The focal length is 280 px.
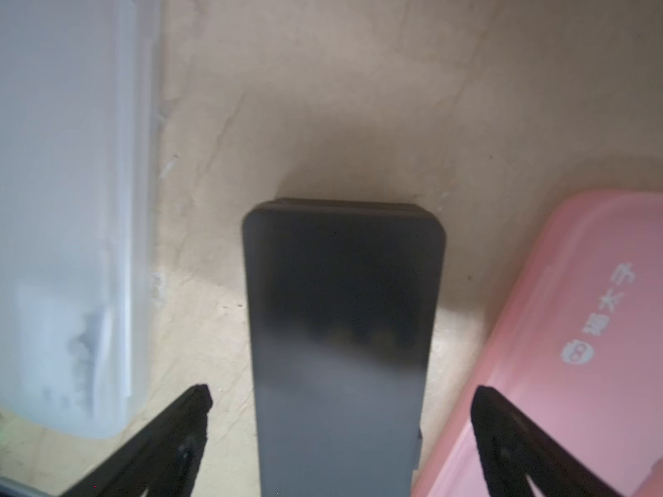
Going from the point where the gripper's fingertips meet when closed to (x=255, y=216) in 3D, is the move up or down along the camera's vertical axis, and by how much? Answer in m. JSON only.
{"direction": "up", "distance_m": 0.060}

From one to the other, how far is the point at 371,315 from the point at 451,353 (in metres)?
0.055

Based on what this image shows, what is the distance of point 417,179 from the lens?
108 mm

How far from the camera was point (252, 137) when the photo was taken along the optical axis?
112 mm

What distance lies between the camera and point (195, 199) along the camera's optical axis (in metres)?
0.123

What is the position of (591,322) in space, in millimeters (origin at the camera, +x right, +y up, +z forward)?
(92, -24, 95)

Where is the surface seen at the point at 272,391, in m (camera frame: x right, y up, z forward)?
(-0.023, -0.053, 0.113)

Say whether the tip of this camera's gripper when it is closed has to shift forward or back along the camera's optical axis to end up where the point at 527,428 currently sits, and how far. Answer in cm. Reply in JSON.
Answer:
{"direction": "back", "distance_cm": 2.3}

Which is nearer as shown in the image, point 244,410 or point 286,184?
point 286,184

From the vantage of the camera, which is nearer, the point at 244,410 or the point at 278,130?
the point at 278,130

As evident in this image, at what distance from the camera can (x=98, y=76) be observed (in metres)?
0.102

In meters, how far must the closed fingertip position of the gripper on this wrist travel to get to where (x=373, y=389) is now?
0.018

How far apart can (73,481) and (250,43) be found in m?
0.267

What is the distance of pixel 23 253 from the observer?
12.2 centimetres

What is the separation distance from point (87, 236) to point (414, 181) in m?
0.133

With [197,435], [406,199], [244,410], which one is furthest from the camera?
[244,410]

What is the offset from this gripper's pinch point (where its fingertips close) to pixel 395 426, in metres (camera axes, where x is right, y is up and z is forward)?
(0.022, -0.017, 0.017)

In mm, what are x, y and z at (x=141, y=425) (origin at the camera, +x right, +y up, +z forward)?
(-109, -95, 165)

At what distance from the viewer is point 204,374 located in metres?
0.148

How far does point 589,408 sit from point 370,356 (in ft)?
0.290

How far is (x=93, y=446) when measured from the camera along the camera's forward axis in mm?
176

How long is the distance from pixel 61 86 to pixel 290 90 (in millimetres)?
82

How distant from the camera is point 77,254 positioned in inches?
4.69

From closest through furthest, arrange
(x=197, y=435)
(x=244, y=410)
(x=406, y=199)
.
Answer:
(x=197, y=435) < (x=406, y=199) < (x=244, y=410)

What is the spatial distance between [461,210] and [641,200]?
0.173 feet

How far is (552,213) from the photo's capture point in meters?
0.105
